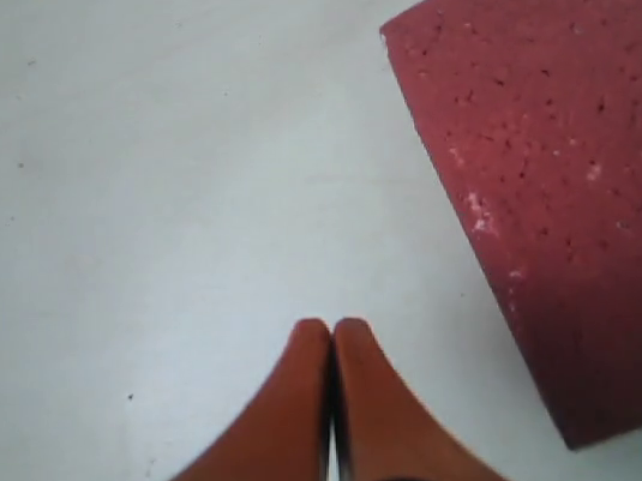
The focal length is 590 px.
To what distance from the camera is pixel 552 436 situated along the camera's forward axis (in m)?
0.185

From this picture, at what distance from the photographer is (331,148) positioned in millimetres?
214

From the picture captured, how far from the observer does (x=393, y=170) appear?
20.7 cm

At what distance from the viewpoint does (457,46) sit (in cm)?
15.5

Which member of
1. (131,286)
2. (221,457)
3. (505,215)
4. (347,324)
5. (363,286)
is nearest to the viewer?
(221,457)

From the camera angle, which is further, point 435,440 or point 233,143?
point 233,143

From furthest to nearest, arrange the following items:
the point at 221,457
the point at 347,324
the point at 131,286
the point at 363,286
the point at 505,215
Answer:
the point at 131,286 → the point at 363,286 → the point at 505,215 → the point at 347,324 → the point at 221,457

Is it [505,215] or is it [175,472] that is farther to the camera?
[175,472]

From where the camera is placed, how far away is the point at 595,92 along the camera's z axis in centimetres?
14.4

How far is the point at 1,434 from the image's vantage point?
0.235m

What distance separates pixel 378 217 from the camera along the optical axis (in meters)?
0.206

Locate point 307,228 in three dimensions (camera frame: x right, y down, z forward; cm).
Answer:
(-0.5, -0.4, 21.3)

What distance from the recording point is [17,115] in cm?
25.3

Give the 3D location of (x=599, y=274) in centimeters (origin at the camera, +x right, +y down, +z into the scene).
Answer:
(6.5, 0.8, 13.8)

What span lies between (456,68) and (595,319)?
0.071 meters

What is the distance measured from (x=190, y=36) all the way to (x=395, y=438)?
0.202 meters

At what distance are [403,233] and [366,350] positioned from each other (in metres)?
0.107

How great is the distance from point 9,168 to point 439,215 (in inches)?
7.10

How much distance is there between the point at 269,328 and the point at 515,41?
12.4cm

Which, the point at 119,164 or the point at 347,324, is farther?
the point at 119,164

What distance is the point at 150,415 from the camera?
0.220 meters

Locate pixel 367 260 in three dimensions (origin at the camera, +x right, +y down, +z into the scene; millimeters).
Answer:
(16, 7, 205)

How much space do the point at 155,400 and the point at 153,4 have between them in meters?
0.158
